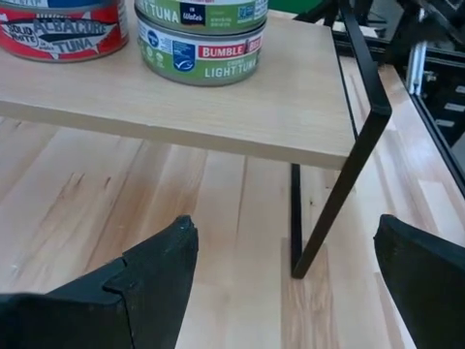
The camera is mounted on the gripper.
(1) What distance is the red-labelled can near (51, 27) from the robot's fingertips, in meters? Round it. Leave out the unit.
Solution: 0.21
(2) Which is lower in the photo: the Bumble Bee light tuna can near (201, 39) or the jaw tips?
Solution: the jaw tips
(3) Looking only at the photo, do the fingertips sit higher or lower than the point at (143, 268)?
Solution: higher
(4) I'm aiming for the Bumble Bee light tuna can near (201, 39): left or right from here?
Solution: left
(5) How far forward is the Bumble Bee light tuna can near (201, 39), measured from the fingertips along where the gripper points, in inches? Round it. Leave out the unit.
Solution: 5
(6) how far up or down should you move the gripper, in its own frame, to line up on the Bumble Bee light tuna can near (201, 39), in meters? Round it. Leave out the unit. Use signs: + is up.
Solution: 0.07
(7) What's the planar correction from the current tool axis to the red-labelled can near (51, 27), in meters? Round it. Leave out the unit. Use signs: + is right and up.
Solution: [-0.14, 0.08]
